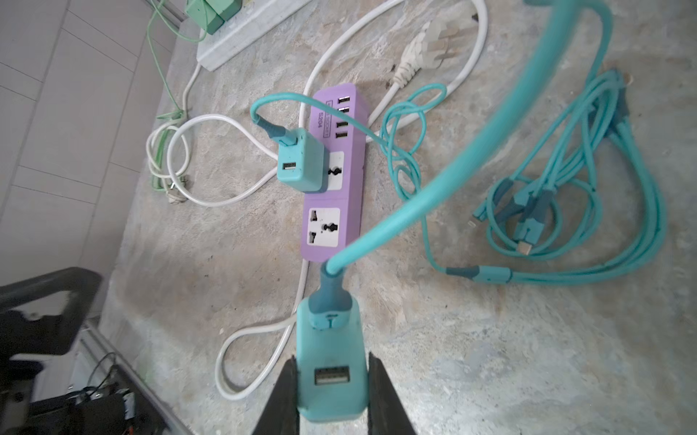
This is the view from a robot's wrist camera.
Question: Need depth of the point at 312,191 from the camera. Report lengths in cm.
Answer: 22.5 cm

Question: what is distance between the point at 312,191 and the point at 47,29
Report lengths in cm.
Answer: 69.1 cm

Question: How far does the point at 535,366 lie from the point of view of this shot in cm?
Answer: 16.3 cm

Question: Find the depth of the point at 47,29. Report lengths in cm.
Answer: 48.3 cm

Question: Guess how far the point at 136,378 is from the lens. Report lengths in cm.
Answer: 41.9 cm

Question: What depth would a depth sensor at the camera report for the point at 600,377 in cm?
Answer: 14.8 cm

